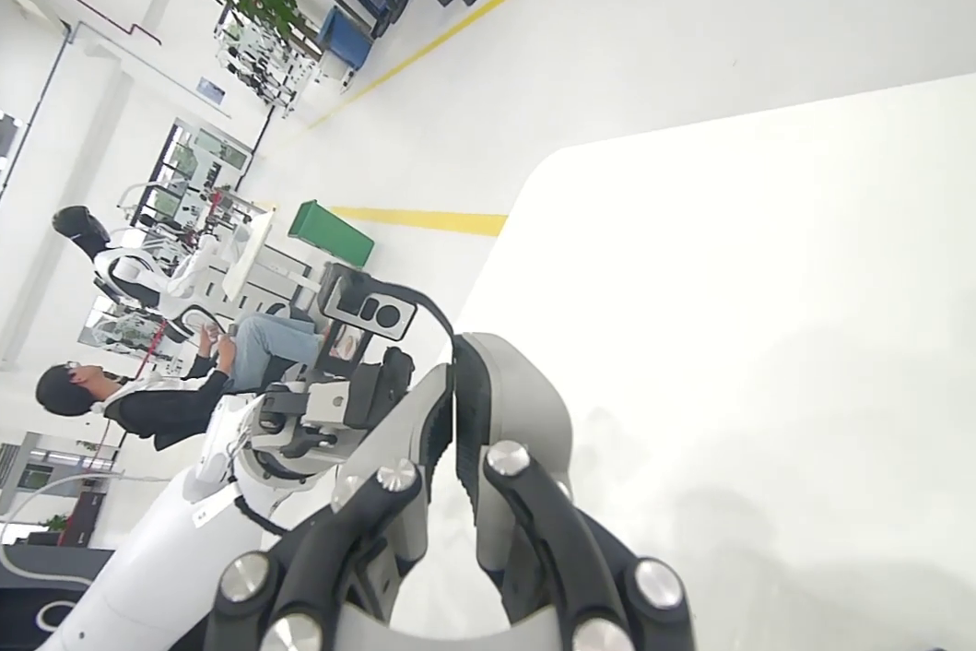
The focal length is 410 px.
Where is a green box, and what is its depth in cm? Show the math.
Location: (319, 227)
Endpoints: (295, 215), (370, 251)
Size in the image = sqrt((370 - 295)^2 + (251 - 215)^2) = 83 px
Physical size: about 48.5 cm
Distance = focal length * physical size / size in the image = 410 * 48.5 / 83 = 239.6 cm
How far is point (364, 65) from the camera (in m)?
4.512
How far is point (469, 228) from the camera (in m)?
1.879
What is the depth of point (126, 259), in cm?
219.2
